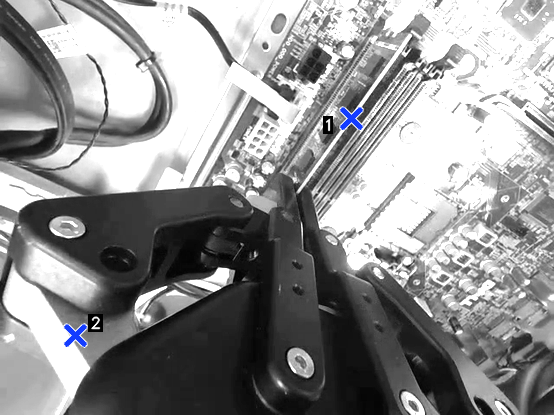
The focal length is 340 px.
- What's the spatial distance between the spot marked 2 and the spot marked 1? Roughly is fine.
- Around 14 cm
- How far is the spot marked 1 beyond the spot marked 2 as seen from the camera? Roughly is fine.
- Around 10 cm
